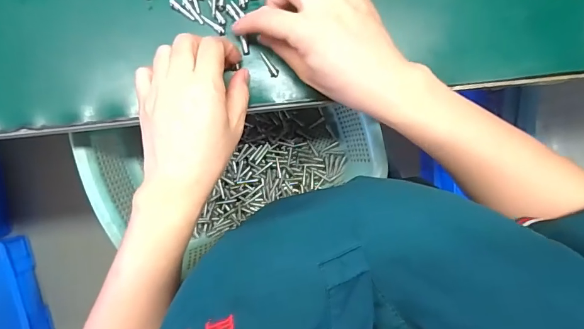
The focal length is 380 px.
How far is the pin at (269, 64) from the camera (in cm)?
33.5
